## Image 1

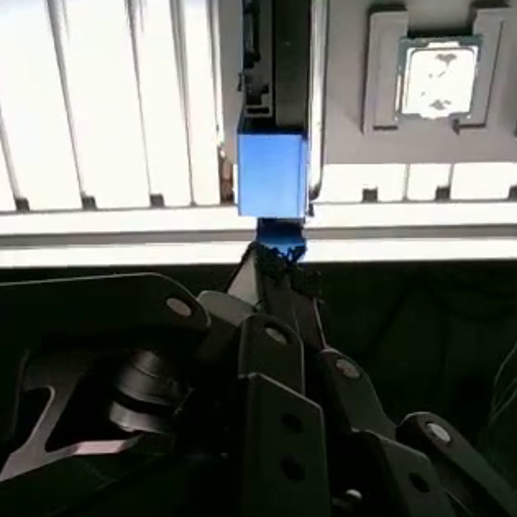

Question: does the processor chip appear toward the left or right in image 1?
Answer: right

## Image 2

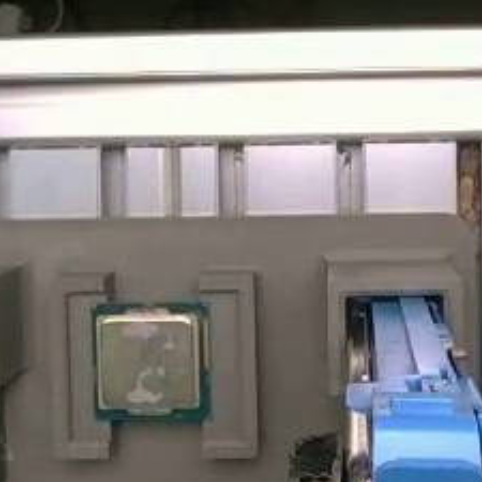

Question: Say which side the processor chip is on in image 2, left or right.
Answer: left

